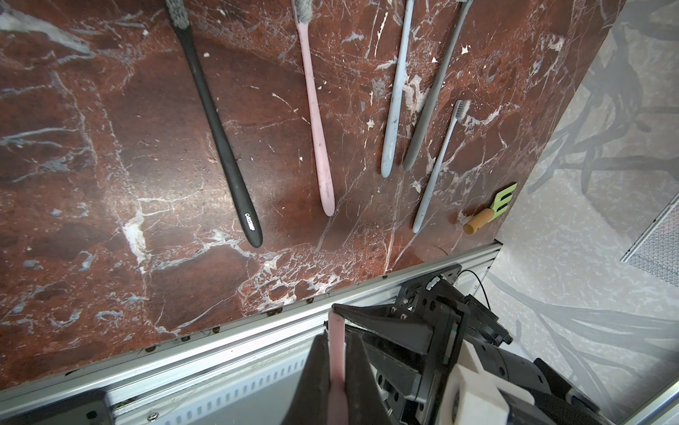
farther of the point at 151,168 and the point at 354,100: the point at 354,100
depth diff the point at 510,70 - the point at 131,207: 17 centimetres
camera depth of the point at 211,136: 18 centimetres
real distance the point at 131,207 to the point at 211,136: 7 centimetres
